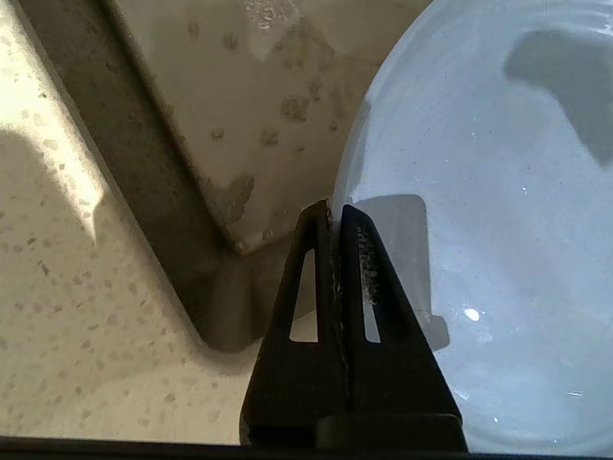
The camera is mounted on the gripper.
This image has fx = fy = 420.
How far is the point at (120, 49) from where the picture was taken?
I'd estimate 318 mm.
Say the depth of the point at (7, 145).
134 mm.
What depth would a depth sensor at the camera report for the point at (460, 377)?
Depth: 163 mm.
What is the Euclidean distance between the point at (510, 400) and the point at (460, 377)?
28 mm or so.
So how far away from us is the point at (494, 322) in this picture?
Estimated at 173 mm.
Say the depth of the point at (415, 120).
It's roughly 145 mm from the lens.
How far into the scene is the point at (377, 153), counting from the camera?
I'd estimate 142 mm.
